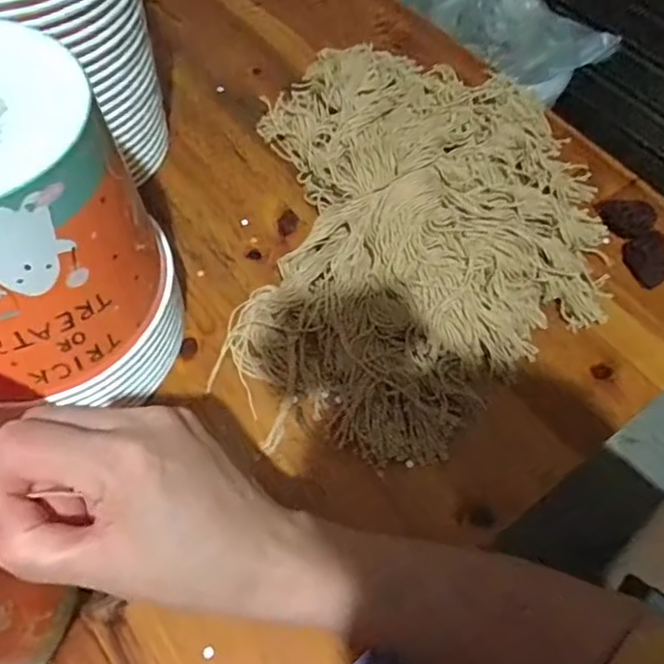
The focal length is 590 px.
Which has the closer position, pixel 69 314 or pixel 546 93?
pixel 69 314

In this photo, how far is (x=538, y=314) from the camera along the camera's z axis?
44.1cm

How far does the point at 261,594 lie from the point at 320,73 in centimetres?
47.1

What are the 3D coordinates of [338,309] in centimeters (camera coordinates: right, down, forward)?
(0.4, -1.6, 41.0)

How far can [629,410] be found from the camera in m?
0.41

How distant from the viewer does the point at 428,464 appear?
0.38 meters

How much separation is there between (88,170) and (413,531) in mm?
272

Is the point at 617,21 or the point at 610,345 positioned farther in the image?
the point at 617,21

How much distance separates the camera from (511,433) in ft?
1.31

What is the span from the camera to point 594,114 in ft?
4.38

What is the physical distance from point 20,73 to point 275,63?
0.35m

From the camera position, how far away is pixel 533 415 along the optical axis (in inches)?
16.06

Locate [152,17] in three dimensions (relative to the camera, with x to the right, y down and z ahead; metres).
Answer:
(-0.187, -0.327, 0.615)

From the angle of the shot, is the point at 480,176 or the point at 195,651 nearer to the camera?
the point at 195,651

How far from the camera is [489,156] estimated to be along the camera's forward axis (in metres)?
0.46

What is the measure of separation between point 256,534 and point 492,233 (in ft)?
0.90

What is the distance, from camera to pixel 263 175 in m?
0.51

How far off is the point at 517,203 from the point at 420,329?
0.13 meters

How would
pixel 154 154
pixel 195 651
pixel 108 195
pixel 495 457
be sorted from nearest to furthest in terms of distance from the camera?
pixel 108 195
pixel 195 651
pixel 495 457
pixel 154 154

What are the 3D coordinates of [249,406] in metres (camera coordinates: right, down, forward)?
(-0.055, 0.050, 0.396)

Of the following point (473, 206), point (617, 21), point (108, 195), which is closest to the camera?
point (108, 195)

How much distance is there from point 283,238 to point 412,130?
0.14 m

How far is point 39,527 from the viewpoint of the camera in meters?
0.21
